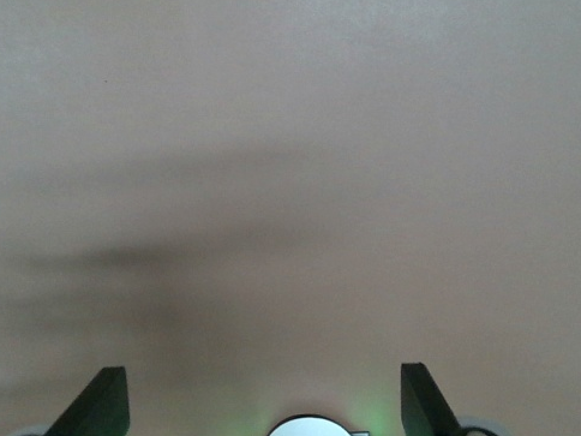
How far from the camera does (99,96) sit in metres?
0.576

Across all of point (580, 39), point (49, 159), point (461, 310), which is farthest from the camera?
point (461, 310)

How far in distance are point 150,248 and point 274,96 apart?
10.43 inches

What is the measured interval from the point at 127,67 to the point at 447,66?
39.0 cm

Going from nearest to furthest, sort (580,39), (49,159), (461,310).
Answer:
1. (580,39)
2. (49,159)
3. (461,310)

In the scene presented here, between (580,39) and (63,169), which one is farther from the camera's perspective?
(63,169)

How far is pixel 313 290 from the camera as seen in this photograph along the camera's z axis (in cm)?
65.1

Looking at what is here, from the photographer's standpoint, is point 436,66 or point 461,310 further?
point 461,310

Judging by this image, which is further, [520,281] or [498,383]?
[498,383]

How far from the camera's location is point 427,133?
579mm

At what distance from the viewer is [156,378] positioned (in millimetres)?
704

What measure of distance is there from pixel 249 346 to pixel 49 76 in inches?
17.63

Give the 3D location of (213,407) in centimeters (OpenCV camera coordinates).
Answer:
(-11.8, 28.8, 71.8)

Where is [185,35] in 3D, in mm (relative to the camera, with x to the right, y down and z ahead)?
(-126, -219, 550)

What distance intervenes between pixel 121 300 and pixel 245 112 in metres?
0.321

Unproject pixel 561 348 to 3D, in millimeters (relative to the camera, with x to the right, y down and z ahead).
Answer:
(392, 189, 669)

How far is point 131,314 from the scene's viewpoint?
0.671 m

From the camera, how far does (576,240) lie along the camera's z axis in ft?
2.025

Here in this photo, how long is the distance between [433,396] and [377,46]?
1.629 ft

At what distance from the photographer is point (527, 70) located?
0.550 metres

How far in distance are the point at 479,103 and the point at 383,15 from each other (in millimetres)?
161

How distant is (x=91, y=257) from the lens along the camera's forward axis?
0.645m

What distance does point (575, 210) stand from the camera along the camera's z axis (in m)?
0.604
